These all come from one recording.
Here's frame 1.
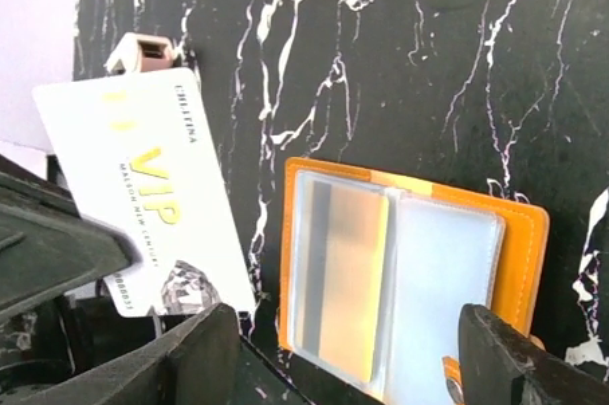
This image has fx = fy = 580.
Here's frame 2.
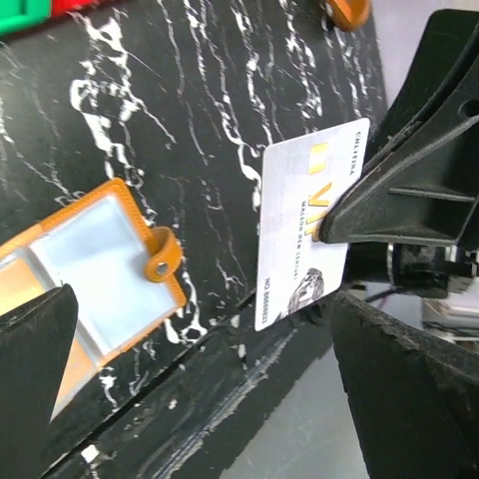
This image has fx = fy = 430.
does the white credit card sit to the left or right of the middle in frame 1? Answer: Left
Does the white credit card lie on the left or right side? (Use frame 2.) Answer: Right
